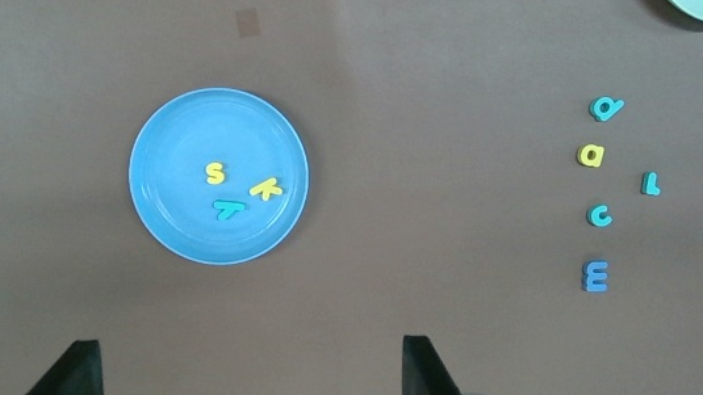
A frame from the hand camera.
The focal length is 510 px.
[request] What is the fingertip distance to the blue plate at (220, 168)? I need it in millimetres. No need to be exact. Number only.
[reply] 420
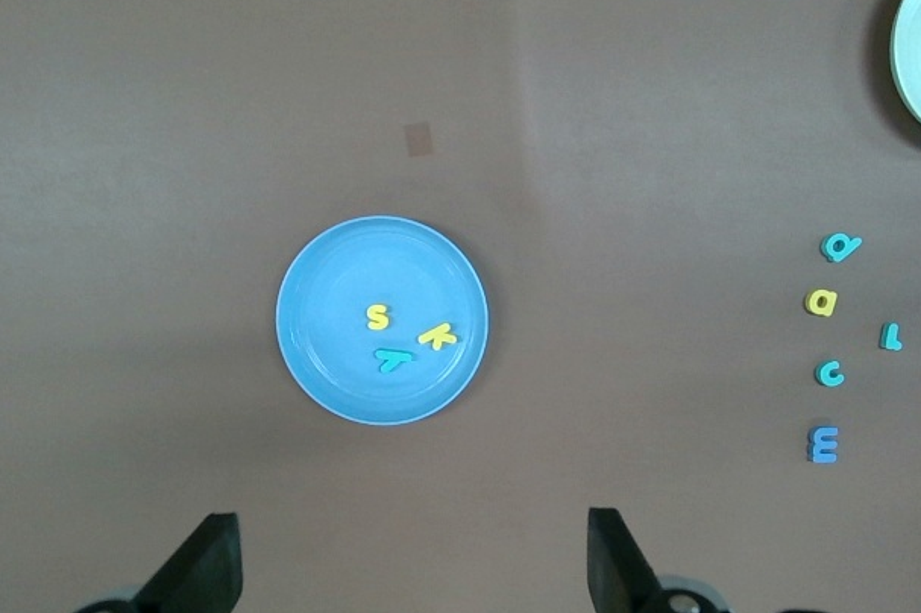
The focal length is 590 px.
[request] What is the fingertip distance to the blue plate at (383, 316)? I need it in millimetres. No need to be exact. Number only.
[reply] 404
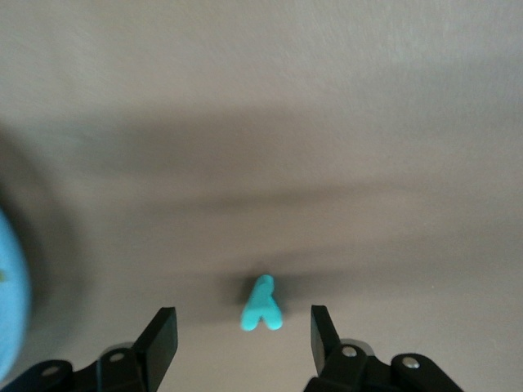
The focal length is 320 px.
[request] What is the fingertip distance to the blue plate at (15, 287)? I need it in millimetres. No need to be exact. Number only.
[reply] 116
